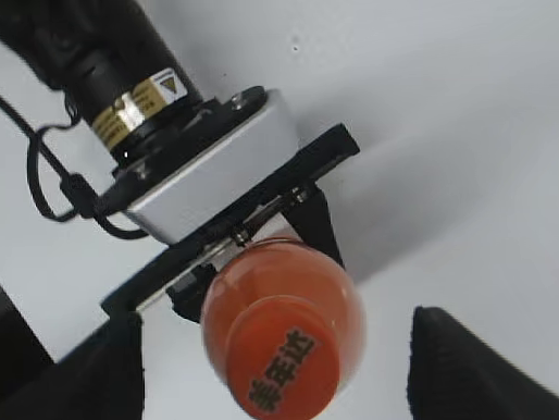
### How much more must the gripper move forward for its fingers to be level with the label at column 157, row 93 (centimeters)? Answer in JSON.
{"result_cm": 16.9}

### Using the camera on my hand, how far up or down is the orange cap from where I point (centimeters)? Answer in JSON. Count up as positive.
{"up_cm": -1.2}

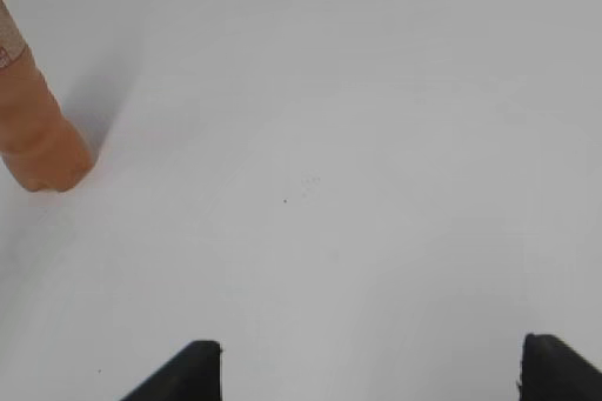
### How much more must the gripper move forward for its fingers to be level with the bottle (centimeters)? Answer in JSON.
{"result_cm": 34.4}

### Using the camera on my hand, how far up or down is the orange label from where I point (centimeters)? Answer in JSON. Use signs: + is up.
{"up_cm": 4.7}

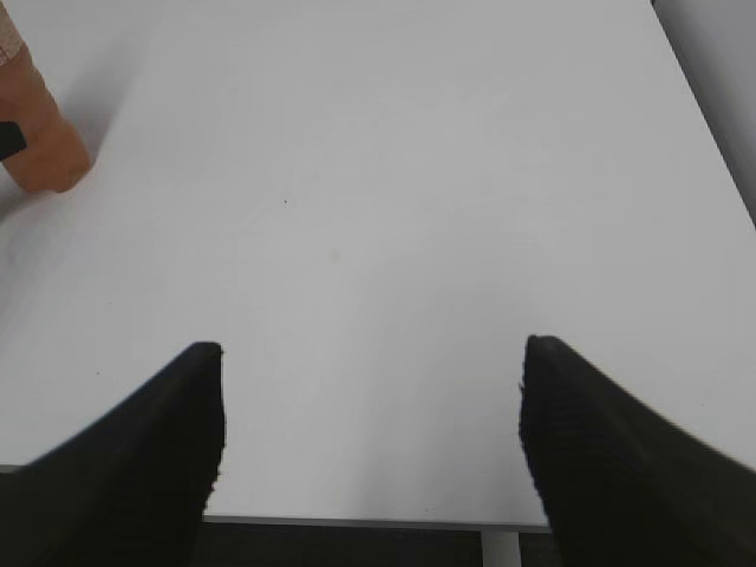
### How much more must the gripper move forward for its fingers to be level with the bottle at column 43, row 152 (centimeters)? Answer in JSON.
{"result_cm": 34.1}

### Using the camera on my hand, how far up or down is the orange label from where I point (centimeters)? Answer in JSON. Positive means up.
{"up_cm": 4.7}

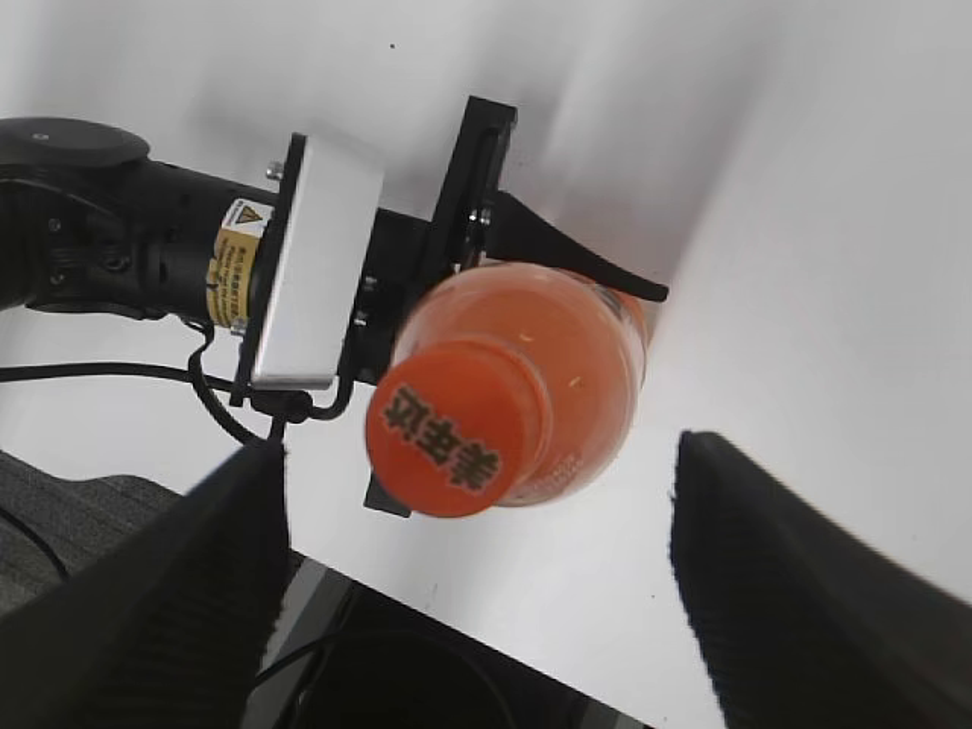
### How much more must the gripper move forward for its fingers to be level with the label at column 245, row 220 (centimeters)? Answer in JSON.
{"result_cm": 17.0}

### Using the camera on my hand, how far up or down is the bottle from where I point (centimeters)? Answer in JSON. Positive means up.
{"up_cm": 1.0}

